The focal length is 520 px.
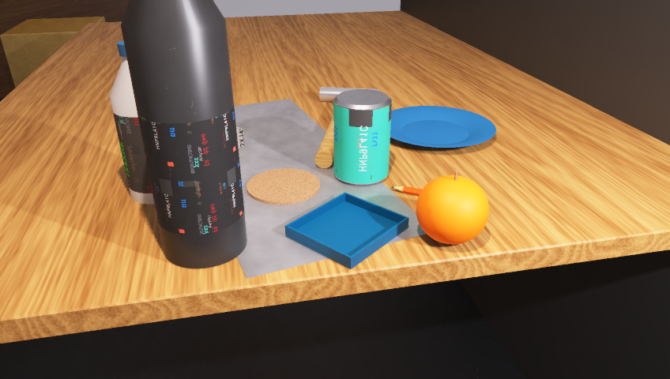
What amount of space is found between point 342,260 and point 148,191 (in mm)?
268

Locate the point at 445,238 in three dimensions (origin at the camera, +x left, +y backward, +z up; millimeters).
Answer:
(-113, -537, -50)

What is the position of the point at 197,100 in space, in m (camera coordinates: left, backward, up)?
(0.118, -0.449, 0.077)

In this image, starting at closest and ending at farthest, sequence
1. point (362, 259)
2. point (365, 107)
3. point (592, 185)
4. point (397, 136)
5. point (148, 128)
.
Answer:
point (148, 128) < point (362, 259) < point (365, 107) < point (592, 185) < point (397, 136)

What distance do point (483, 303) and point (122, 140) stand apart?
117.6 centimetres

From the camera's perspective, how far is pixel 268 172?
2.333 feet

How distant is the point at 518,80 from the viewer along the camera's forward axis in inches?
43.76

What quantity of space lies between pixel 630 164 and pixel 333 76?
625 millimetres

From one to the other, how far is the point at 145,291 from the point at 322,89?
1.908ft

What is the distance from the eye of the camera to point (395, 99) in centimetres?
100.6

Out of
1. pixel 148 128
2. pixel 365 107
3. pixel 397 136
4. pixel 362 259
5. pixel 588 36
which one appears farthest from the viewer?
pixel 588 36

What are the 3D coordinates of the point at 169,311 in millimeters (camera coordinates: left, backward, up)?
(157, -495, -116)

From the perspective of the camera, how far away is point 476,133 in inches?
32.31

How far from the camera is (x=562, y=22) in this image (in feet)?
3.357

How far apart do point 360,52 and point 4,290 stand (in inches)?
40.63

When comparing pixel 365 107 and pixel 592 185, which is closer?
pixel 365 107

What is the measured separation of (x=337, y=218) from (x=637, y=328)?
2.092 feet

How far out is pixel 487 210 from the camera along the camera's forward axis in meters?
0.540

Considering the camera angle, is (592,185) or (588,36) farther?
(588,36)

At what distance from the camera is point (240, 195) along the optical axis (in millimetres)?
530

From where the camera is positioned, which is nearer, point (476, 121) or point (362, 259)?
point (362, 259)

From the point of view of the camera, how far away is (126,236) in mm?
580

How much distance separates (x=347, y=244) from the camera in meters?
0.557
